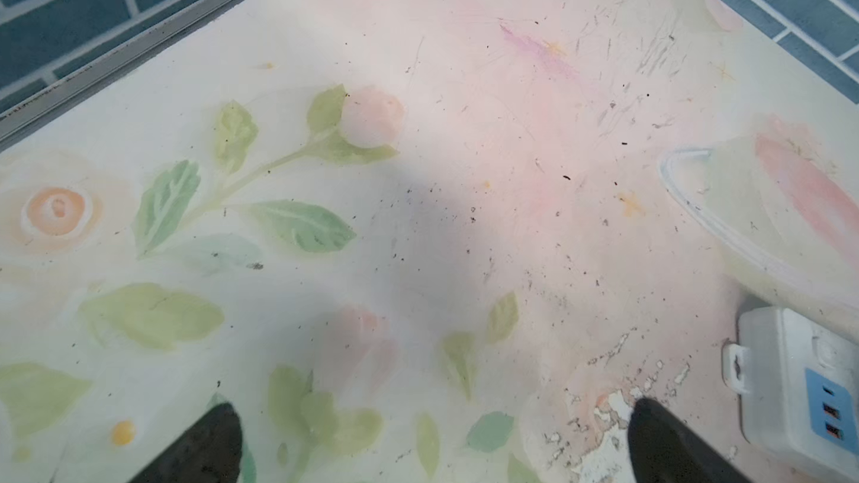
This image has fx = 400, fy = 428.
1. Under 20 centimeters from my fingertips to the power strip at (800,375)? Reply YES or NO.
NO.
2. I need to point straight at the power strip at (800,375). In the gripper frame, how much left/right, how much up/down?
22.2 centimeters to the right, then 11.0 centimeters down.
